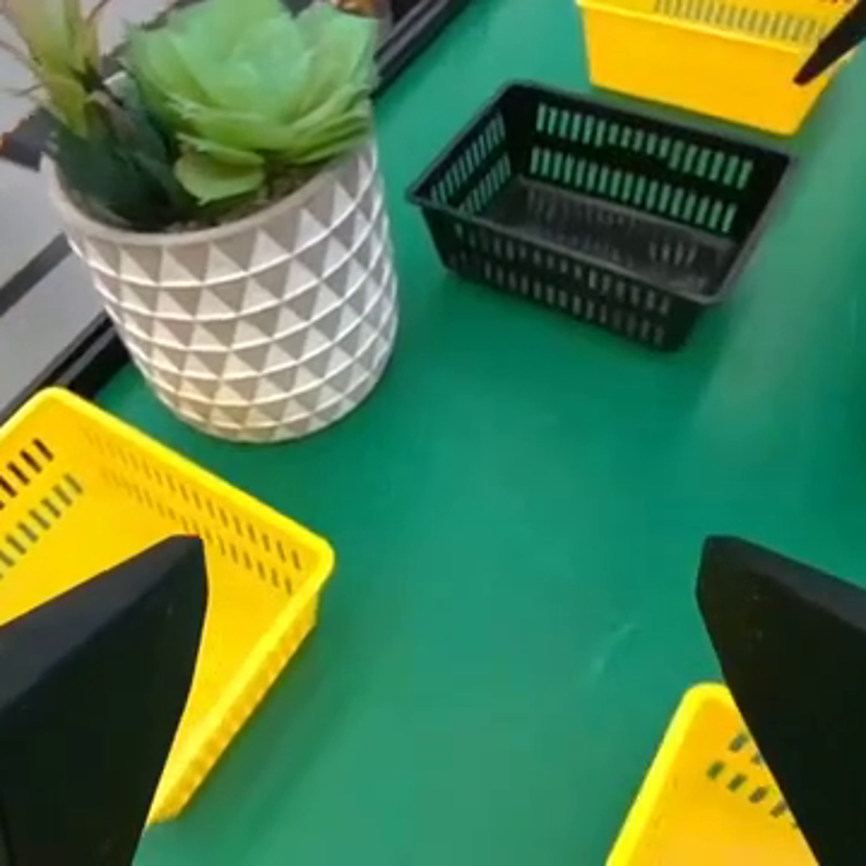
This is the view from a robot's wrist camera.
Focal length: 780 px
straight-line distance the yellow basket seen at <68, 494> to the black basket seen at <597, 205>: 31.1 cm
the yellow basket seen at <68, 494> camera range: 34.8 cm
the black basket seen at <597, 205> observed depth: 42.8 cm
